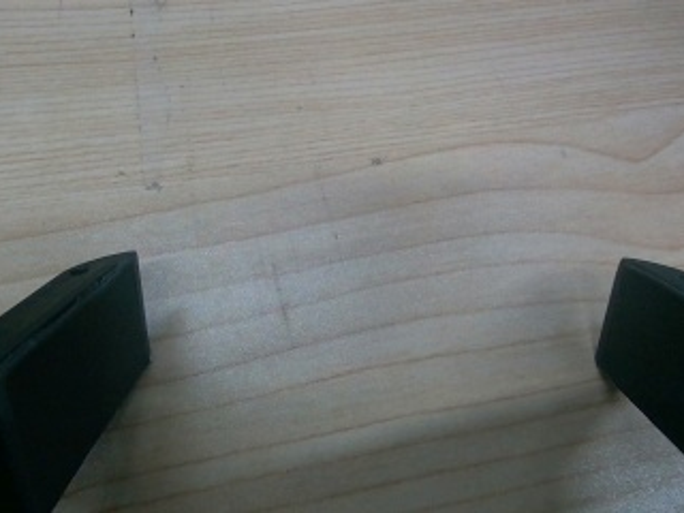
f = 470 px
[request] Please report the distance between the lens and point [101, 45].
(1) 0.213 metres (2) 0.134 metres
[reply] (2) 0.134 metres
[request] What's the camera depth reading for point [616, 473]?
(1) 0.055 metres (2) 0.021 metres (3) 0.090 metres (4) 0.034 metres
[reply] (3) 0.090 metres
[request] Which one is closer up, point [244, 458] or point [385, 103]?
(1) point [244, 458] (2) point [385, 103]
[reply] (1) point [244, 458]
[request] From the camera, how far is point [33, 50]?
(1) 0.133 metres (2) 0.274 metres
[reply] (1) 0.133 metres
[request] How far off is point [41, 84] from whoever took this picture?
(1) 0.128 metres (2) 0.456 metres (3) 0.241 metres
[reply] (1) 0.128 metres
[request] Looking at this photo, what's the depth of point [120, 343]?
(1) 0.075 metres (2) 0.016 metres (3) 0.007 metres (4) 0.035 metres
[reply] (1) 0.075 metres
